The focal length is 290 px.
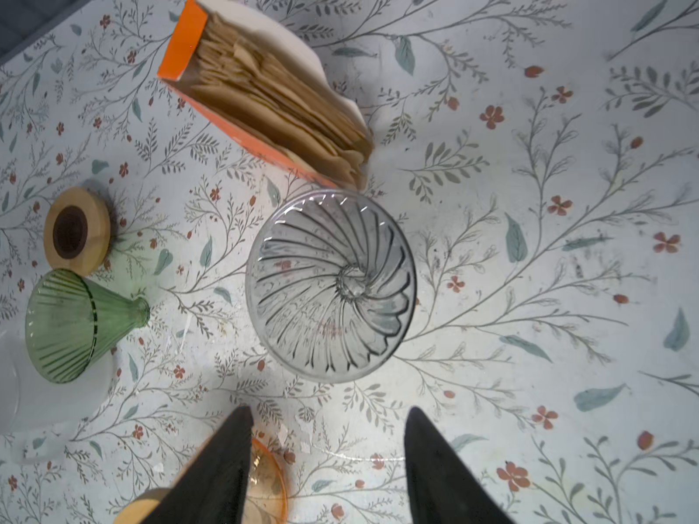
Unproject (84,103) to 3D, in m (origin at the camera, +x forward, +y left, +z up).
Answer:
(0.361, 0.353, 0.198)

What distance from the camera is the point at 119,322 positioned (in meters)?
0.269

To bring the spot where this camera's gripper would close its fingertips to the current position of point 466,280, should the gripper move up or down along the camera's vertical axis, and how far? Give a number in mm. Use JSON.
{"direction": "up", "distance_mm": 35}

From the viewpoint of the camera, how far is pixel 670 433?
20.2 cm

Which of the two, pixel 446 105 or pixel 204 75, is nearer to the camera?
pixel 204 75

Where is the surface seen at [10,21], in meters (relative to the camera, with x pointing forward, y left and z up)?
(0.404, 0.519, 0.347)

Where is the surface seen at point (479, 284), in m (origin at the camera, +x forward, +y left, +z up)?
(0.234, -0.099, -0.016)

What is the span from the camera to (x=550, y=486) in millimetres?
218

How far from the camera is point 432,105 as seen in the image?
246 mm

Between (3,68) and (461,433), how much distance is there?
2.518ft

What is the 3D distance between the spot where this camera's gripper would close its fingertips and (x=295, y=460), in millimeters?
214

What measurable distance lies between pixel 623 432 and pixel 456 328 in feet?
0.376

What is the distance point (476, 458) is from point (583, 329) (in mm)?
116

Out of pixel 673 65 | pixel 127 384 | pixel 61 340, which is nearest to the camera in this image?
pixel 673 65

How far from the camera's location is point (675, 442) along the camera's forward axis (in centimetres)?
20.2

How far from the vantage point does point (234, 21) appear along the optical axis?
0.179 meters

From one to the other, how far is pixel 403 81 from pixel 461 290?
0.172 metres

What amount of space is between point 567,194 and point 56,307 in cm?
45.7

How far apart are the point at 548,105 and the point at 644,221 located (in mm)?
98

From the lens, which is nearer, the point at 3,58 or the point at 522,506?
the point at 522,506

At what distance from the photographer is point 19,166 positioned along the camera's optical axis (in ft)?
1.291

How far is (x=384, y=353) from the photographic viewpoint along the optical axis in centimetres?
16.9

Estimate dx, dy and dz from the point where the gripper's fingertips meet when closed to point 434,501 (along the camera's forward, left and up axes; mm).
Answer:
(-18, -29, -8)

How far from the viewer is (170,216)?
0.316 m

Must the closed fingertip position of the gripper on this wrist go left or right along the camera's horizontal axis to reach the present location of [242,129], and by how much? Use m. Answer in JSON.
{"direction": "left", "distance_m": 0.060}

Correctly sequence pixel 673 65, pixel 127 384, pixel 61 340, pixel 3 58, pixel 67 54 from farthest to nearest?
pixel 3 58, pixel 67 54, pixel 127 384, pixel 61 340, pixel 673 65

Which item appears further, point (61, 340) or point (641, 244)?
point (61, 340)
